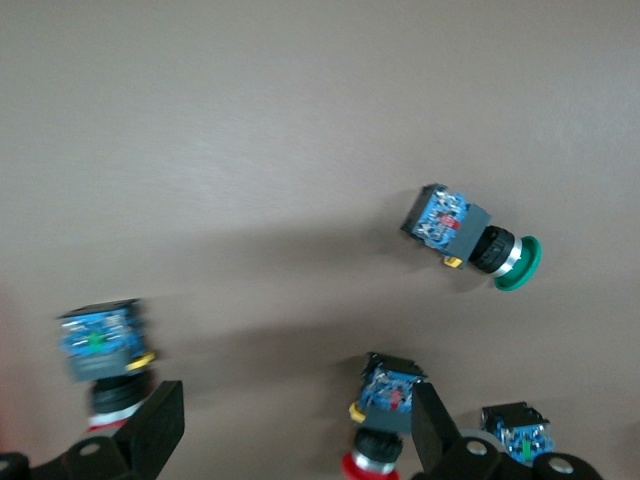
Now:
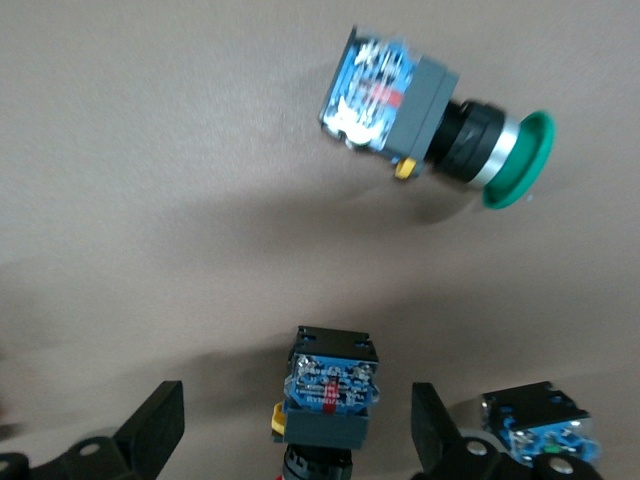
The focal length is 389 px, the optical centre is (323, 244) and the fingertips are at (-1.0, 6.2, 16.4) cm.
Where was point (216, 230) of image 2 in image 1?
[325, 278]
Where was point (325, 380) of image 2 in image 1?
[393, 388]
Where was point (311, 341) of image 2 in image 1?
[382, 362]
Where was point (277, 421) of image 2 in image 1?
[355, 413]
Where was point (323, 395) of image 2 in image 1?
[391, 397]
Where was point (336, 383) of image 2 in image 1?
[399, 390]
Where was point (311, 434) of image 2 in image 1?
[380, 422]
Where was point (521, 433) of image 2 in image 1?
[508, 432]
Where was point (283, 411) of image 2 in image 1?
[362, 406]
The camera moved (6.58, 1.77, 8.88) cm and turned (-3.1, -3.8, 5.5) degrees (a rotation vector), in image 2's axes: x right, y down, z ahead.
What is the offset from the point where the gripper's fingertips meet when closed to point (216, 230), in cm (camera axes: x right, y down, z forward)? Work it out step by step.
Same point in image 1: (325, 278)
Lens distortion: small
Corrected for the turn = (325, 278) rotated by (3.1, 3.8, -5.5) degrees = (353, 255)
Shift in x = 353 - 216 = 137 px
Pixels from centre = 353 - 323 = 30 px
Depth = (focal length * move right - pixels from centre * move ahead) / shift = (389 * 6.58 - 30 * 8.88) / 137 = (2559.62 - 266.4) / 137 = 2293.22 / 137 = 16.7 cm
Right of the camera = (x - centre x) * depth / focal length = (216 - 323) * 16.7 / 389 = -4.6 cm
Down from the camera = (y - centre y) * depth / focal length = (230 - 244) * 16.7 / 389 = -0.6 cm
Offset = (right, down, depth) - fingertips = (-4.6, -0.6, 16.7) - (-1.0, 6.2, 16.4) = (-3.6, -6.8, 0.3) cm
Between the fingers? no
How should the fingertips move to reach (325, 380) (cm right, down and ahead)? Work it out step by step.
Same point in image 1: (393, 388)
Lens distortion: small
Corrected for the turn = (393, 388) rotated by (3.1, 3.8, -5.5) degrees = (431, 358)
Shift in x = 431 - 325 = 106 px
Pixels from centre = 431 - 323 = 108 px
Depth = (focal length * move right - pixels from centre * move ahead) / shift = (389 * 6.58 - 108 * 8.88) / 106 = (2559.62 - 959.04) / 106 = 1600.58 / 106 = 15.1 cm
Right of the camera = (x - centre x) * depth / focal length = (325 - 323) * 15.1 / 389 = 0.1 cm
Down from the camera = (y - centre y) * depth / focal length = (380 - 244) * 15.1 / 389 = 5.3 cm
Offset = (right, down, depth) - fingertips = (0.1, 5.3, 15.1) - (-1.0, 6.2, 16.4) = (1.1, -0.9, -1.3) cm
Between the fingers? maybe
